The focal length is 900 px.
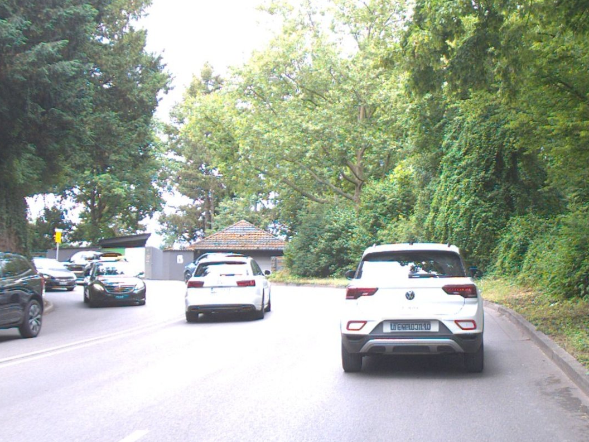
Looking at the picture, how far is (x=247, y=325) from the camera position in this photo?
63.6 feet

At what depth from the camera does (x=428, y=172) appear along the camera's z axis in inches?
1319

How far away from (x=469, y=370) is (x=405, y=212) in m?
27.6

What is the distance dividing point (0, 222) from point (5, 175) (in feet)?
6.17

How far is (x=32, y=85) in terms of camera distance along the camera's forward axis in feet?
60.2

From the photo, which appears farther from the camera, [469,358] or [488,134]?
[488,134]

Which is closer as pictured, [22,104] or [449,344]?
[449,344]

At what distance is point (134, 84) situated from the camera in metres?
28.2

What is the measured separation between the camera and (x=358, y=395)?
368 inches

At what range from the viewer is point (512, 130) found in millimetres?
28501

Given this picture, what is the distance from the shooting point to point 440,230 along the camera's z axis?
102ft

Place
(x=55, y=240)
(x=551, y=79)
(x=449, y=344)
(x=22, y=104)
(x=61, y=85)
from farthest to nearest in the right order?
(x=55, y=240), (x=551, y=79), (x=61, y=85), (x=22, y=104), (x=449, y=344)

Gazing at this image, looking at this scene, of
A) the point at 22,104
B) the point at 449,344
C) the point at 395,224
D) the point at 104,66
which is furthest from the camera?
the point at 395,224

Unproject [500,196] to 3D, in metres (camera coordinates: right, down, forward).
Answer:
(6.73, -0.78, 29.45)

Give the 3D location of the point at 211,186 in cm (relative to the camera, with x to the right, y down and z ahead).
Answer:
(-664, -258, 7179)

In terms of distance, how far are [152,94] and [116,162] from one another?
7.89 ft

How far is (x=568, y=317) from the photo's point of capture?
51.9 feet

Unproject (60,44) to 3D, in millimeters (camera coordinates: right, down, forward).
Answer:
(-5228, -3756, 20306)

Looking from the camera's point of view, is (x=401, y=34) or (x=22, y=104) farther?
(x=22, y=104)

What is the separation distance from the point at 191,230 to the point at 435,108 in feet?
137

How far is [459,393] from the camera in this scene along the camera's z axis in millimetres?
9446

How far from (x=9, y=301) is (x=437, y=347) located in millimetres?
9555

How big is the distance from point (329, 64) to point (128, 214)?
1238 inches
